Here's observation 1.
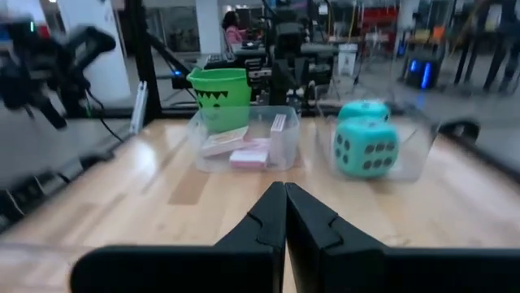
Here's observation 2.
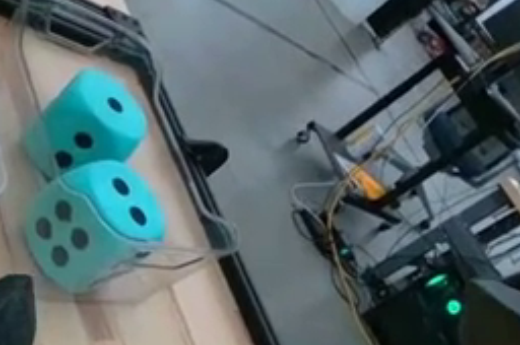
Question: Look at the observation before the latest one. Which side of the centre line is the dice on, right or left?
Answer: right

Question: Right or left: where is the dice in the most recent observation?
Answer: left

